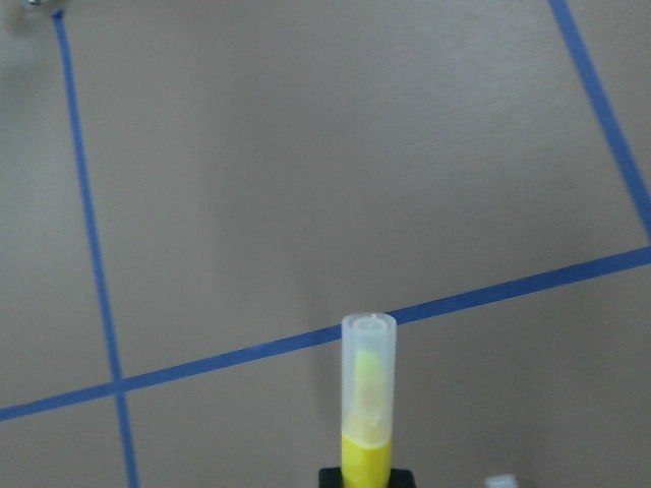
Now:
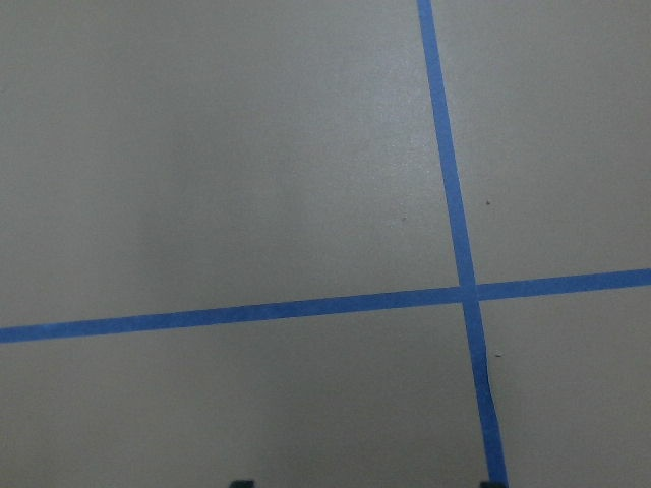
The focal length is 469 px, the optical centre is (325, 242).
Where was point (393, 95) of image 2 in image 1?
[505, 62]
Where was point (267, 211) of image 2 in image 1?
[398, 214]
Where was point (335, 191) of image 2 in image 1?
[463, 180]
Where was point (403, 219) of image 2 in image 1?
[543, 194]
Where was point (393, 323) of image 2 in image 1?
[553, 305]
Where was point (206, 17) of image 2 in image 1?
[294, 29]
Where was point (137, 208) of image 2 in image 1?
[275, 234]
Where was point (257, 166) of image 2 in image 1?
[378, 170]
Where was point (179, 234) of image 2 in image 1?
[319, 251]
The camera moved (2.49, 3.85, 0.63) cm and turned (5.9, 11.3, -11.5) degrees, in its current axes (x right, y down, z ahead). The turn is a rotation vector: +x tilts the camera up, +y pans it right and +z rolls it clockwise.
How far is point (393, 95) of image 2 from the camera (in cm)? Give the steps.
Same point in image 1: (505, 62)
Lens distortion: small
Without the rotation = (505, 62) rotated by (-5.9, -11.3, 11.5) degrees = (426, 151)
Disparity in y = 151 - 95 = 56 px
Pixels from centre = 151 - 242 = -91 px
Depth = (focal length × move down - pixels from centre × move ahead) / disparity = (469 × 3.85 - (-91) × 0.63) / 56 = (1805.65 - (-57.33)) / 56 = 1862.98 / 56 = 33.3 cm
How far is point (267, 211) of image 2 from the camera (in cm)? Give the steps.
Same point in image 1: (398, 214)
Lens distortion: small
Without the rotation = (398, 214) rotated by (-5.9, -11.3, 11.5) degrees = (305, 268)
Disparity in y = 268 - 211 = 57 px
Pixels from centre = 268 - 242 = 26 px
Depth = (focal length × move down - pixels from centre × move ahead) / disparity = (469 × 3.85 - 26 × 0.63) / 57 = (1805.65 - 16.38) / 57 = 1789.27 / 57 = 31.4 cm
